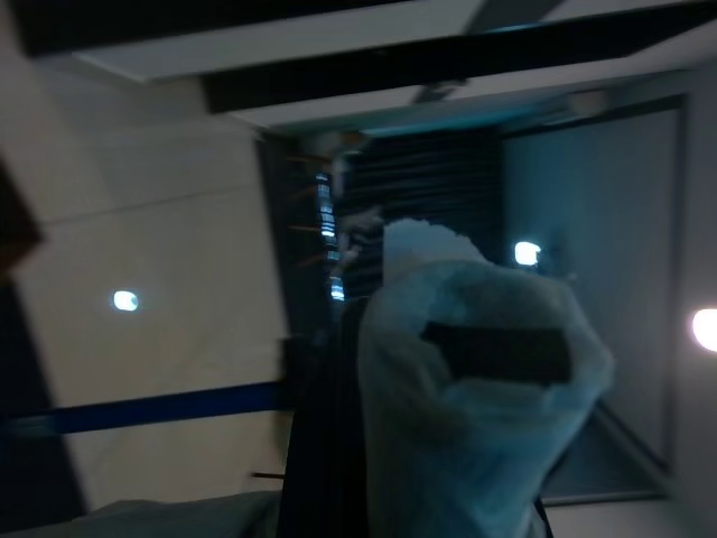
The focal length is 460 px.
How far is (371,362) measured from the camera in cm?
10.7

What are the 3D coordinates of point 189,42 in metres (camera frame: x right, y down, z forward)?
(-0.355, -0.464, 0.948)

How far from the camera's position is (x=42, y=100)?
2.908 ft

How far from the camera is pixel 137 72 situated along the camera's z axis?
1.112m

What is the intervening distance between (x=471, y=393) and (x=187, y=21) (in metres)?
0.975

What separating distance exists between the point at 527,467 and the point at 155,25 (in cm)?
101.2

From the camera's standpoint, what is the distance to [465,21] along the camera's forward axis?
108.6 cm

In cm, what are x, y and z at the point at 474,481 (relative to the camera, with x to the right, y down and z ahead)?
(2.3, 4.4, 9.3)

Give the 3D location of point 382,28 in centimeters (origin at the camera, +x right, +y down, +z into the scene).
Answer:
(4.8, -52.6, 101.4)

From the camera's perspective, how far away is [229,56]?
108.0 cm

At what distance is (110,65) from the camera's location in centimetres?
102.5

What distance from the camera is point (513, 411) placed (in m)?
0.093

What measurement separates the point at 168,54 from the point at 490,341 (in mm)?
1117

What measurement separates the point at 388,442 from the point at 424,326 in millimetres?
27

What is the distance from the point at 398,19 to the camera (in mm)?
968

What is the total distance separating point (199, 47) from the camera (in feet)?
3.238

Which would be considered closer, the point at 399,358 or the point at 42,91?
the point at 399,358

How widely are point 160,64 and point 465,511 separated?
1221mm

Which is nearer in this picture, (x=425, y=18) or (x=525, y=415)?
(x=525, y=415)

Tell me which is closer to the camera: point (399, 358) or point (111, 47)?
point (399, 358)

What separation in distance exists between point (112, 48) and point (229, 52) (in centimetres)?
23.8
